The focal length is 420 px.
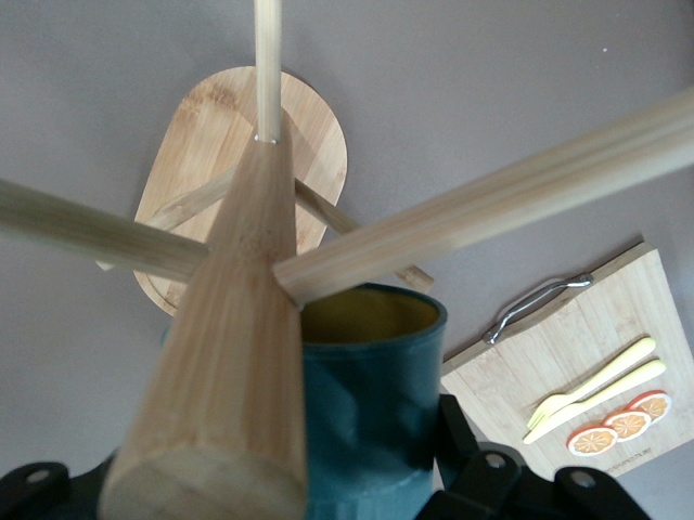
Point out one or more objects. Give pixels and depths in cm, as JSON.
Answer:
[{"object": "cup", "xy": [370, 411], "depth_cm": 10.3}, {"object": "long peg", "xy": [489, 206], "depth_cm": 6.1}]

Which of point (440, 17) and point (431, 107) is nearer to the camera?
point (440, 17)

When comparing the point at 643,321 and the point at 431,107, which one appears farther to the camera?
the point at 643,321

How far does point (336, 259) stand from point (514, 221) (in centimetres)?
3.0

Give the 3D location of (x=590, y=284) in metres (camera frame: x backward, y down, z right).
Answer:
(-0.398, 0.019, 0.229)

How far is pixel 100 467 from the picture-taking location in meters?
0.112

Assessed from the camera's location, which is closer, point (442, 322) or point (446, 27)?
point (442, 322)

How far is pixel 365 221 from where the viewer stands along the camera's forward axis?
0.350 m

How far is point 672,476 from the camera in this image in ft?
1.967

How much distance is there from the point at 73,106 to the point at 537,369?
46.8 cm

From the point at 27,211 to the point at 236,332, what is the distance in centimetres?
4.2

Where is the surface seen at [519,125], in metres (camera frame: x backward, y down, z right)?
(-0.330, -0.110, 0.134)

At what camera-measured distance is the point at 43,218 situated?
70 mm

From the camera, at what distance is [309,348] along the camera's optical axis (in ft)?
0.319

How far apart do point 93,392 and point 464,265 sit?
0.368 m

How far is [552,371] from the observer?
1.451ft

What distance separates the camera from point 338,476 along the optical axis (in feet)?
0.340

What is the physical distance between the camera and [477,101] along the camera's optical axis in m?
0.317
